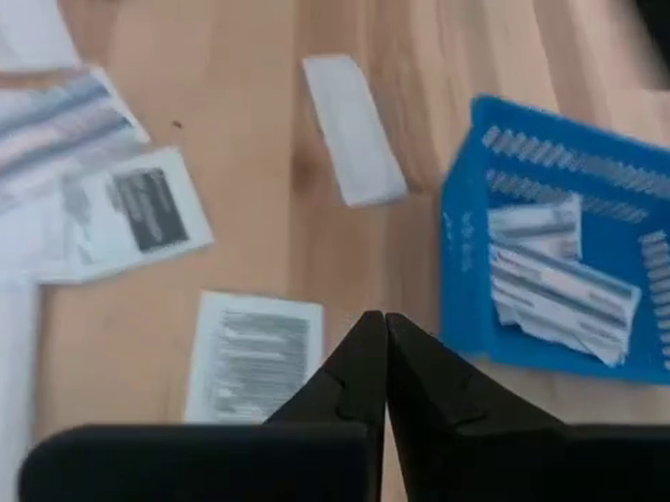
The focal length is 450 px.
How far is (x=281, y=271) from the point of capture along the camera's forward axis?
0.201 m

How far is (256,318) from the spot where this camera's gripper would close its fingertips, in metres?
0.094

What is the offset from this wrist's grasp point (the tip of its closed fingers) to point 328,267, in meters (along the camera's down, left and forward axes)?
(-0.011, 0.015, 0.099)

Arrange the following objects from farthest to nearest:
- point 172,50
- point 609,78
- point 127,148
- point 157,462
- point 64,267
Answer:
1. point 609,78
2. point 172,50
3. point 127,148
4. point 64,267
5. point 157,462

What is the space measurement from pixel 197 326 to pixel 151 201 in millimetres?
58

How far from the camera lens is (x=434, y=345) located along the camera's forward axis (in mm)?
85

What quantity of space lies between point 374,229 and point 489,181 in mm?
67

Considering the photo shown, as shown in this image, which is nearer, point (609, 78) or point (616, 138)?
point (616, 138)

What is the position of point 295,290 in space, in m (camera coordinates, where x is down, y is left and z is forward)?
(0.018, 0.017, 0.200)

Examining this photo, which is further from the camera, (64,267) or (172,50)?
(172,50)

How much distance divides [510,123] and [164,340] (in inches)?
6.88

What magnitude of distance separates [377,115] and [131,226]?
5.51 inches

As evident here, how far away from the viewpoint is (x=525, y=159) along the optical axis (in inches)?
8.68

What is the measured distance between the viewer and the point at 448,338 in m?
0.198

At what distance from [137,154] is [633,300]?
254 mm

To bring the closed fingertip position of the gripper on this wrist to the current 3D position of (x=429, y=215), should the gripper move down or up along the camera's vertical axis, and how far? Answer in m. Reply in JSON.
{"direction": "up", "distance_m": 0.037}

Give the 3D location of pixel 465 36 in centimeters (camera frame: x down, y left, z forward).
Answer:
(-14.0, -8.6, 29.4)

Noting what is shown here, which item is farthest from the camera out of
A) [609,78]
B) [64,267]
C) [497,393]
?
[609,78]

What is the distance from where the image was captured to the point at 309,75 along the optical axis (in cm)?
24.5

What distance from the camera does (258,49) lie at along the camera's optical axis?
24.2 cm

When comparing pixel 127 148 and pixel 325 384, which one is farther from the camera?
pixel 127 148

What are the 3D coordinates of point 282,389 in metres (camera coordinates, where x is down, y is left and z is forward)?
(0.057, 0.021, 0.184)

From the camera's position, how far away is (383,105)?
25.2 cm

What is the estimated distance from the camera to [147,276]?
184 millimetres

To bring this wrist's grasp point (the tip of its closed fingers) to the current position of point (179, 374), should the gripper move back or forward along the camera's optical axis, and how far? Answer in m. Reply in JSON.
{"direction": "forward", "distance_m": 0.066}

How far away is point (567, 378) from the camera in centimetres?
22.1

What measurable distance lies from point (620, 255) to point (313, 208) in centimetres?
17.6
